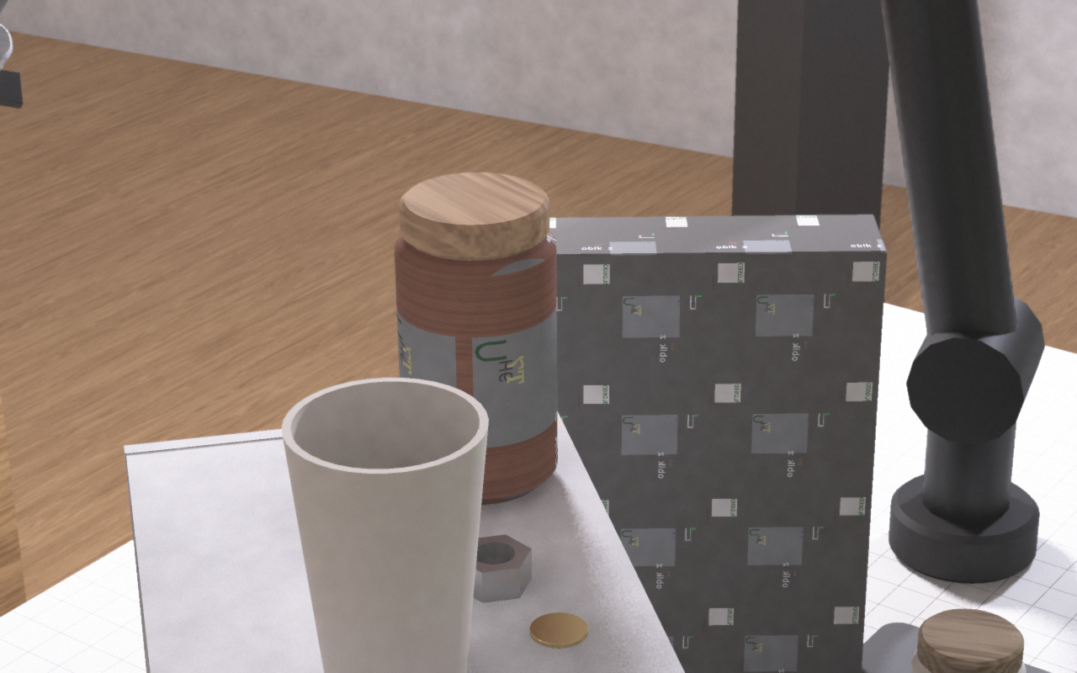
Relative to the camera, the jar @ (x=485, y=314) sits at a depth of 3 feet.
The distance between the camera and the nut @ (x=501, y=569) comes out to 3 feet.
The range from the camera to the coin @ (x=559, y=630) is 3 feet.
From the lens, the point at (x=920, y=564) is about 5 feet away.
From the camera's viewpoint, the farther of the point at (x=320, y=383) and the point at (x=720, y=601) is the point at (x=320, y=383).
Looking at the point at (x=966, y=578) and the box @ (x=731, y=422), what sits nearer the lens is the box @ (x=731, y=422).
